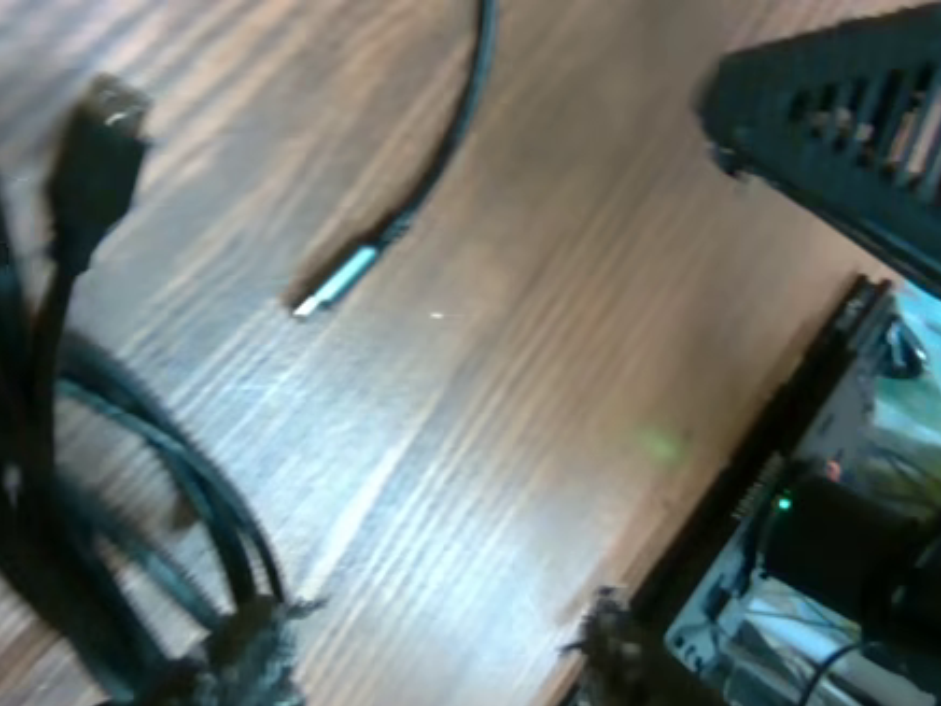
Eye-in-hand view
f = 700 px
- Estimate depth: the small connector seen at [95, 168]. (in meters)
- 0.156 meters from the camera.
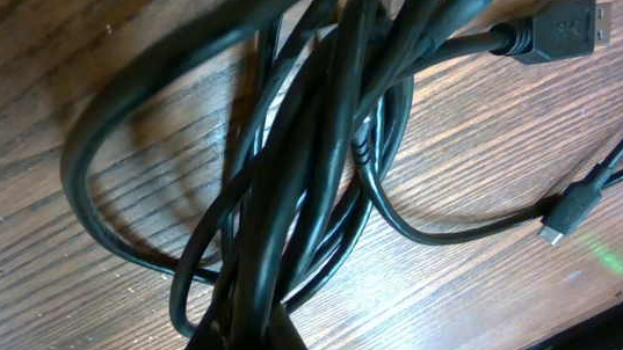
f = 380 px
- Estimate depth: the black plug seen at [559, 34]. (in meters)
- 0.109 meters from the camera.
